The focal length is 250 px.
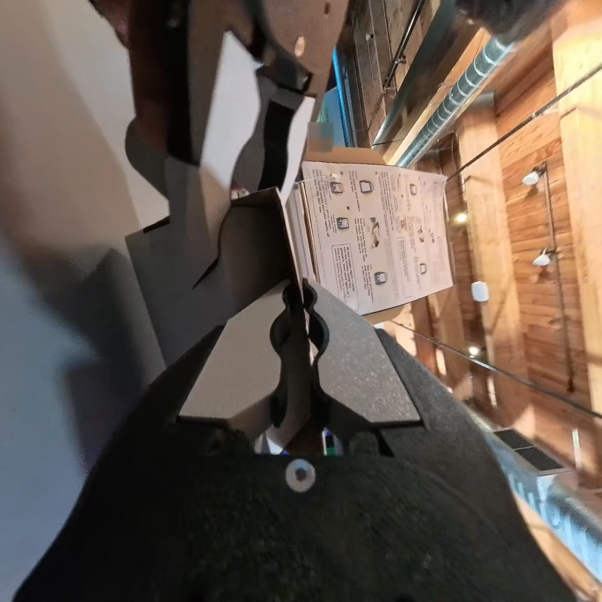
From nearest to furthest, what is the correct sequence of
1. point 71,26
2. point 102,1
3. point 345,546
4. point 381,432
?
1. point 345,546
2. point 381,432
3. point 102,1
4. point 71,26

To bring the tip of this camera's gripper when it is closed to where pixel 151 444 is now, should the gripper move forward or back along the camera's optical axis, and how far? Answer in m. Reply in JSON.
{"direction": "back", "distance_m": 0.094}

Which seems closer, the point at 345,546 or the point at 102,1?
the point at 345,546

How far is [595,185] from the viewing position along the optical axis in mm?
1955

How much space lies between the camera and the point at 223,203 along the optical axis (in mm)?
112

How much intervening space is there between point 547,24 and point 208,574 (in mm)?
4040

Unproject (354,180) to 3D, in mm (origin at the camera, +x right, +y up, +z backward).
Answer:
(99, 225, -472)

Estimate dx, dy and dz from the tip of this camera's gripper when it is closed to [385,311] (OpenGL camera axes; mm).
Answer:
(171, -36, -356)

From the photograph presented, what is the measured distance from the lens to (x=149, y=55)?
0.085 metres

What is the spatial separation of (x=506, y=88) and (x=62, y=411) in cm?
441.8

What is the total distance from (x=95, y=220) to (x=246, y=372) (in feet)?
0.554

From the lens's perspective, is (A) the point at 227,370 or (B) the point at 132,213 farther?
(B) the point at 132,213

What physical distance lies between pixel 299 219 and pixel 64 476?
384mm

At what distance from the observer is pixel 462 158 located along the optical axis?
3.228 m

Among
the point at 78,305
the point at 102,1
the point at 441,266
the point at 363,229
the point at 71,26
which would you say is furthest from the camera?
the point at 441,266

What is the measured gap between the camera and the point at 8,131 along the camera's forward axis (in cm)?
12.4

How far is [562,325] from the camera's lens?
262.8 centimetres

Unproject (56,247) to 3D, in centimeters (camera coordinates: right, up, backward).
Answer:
(-13.3, 2.9, -13.8)

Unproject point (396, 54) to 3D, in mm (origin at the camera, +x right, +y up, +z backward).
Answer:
(1604, 4135, -4230)

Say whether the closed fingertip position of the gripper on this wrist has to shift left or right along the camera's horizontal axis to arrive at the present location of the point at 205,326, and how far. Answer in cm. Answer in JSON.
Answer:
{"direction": "left", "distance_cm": 5.6}

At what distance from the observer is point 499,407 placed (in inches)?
137.02

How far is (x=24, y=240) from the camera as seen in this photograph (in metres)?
0.123

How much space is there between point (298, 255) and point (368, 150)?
10.45 inches

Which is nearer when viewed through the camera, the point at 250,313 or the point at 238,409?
the point at 238,409

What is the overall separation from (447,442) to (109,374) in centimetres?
18.3

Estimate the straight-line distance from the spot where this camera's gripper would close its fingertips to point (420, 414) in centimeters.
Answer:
10.2

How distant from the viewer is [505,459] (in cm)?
266.0
